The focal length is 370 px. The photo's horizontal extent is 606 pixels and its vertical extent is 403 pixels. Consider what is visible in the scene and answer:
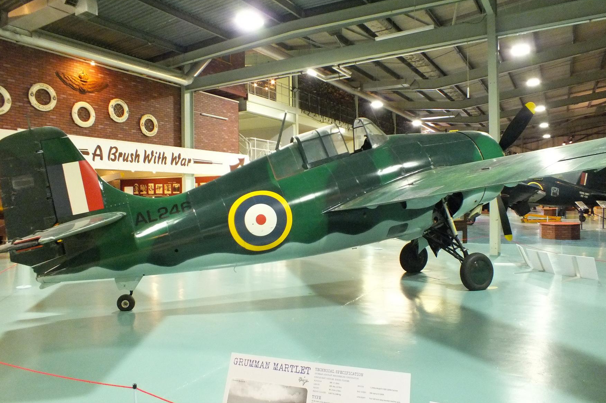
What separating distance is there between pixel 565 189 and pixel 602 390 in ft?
51.8

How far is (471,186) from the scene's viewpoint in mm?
4159

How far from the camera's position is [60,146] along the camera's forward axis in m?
4.17

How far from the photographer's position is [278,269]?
307 inches

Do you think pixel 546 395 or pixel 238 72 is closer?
pixel 546 395

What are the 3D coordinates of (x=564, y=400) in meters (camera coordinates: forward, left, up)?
(2.63, -1.80, -1.37)

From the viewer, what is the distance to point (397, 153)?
556cm

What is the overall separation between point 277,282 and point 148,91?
9.38 meters

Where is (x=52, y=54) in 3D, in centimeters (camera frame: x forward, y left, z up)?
(1025, 696, 407)

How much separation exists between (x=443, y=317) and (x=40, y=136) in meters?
5.02

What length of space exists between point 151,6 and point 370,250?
8238 millimetres

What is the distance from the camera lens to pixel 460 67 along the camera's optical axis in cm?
1602

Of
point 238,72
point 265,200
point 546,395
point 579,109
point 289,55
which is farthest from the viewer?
point 579,109

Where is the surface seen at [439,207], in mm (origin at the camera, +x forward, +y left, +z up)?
(5522, -2000, -93)

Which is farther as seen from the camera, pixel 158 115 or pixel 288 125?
pixel 288 125

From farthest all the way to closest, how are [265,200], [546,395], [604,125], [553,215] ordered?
[604,125] → [553,215] → [265,200] → [546,395]

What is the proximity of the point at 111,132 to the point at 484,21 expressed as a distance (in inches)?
425

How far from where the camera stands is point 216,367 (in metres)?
3.20

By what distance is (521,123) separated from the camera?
6487 millimetres

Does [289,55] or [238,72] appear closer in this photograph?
[238,72]

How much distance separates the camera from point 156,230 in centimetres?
426

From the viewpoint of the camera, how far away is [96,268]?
4.08 metres

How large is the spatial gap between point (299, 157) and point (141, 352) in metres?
2.93
